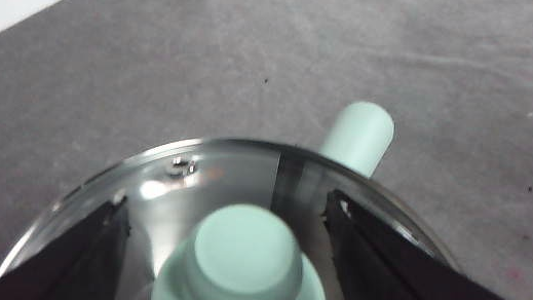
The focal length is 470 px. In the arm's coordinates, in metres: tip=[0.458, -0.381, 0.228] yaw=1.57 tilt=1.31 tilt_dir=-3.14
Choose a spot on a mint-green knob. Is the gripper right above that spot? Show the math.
Mint-green knob: pixel (238, 282)
Going straight down, the gripper lands at: (232, 223)
Gap right in the picture: about 0.001 m
Gap up in the picture: about -0.016 m
Picture right, in the arm's axes = (cos(yaw), sin(yaw)) = (cos(1.57), sin(1.57)) = (0.001, 1.000)
Picture up, in the arm's axes = (-sin(yaw), cos(yaw)) = (-1.000, 0.001)
Move = gap right * picture right + gap up * picture up = 0.001 * (0.001, 1.000) + (-0.016) * (-1.000, 0.001) = (0.016, 0.001) m
Goal = tip + move = (0.458, -0.381) + (0.016, 0.001) = (0.474, -0.380) m
Length of the move = sqrt(0.016^2 + 0.001^2) = 0.016 m
Lined up (within 0.02 m)? 0.016 < 0.02, so yes
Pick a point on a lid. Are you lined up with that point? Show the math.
Lid: pixel (177, 182)
Going straight down, the gripper lands at: (232, 223)
Gap right in the picture: about -0.024 m
Gap up in the picture: about 0.057 m
Picture right, in the arm's axes = (cos(yaw), sin(yaw)) = (cos(1.57), sin(1.57)) = (0.001, 1.000)
Picture up, in the arm's axes = (-sin(yaw), cos(yaw)) = (-1.000, 0.001)
Move = gap right * picture right + gap up * picture up = -0.024 * (0.001, 1.000) + 0.057 * (-1.000, 0.001) = (-0.057, -0.024) m
Goal = tip + move = (0.458, -0.381) + (-0.057, -0.024) = (0.401, -0.405) m
Length of the move = sqrt((-0.057)^2 + (-0.024)^2) = 0.062 m
Lined up (within 0.02 m)? 0.062 >= 0.02, so no
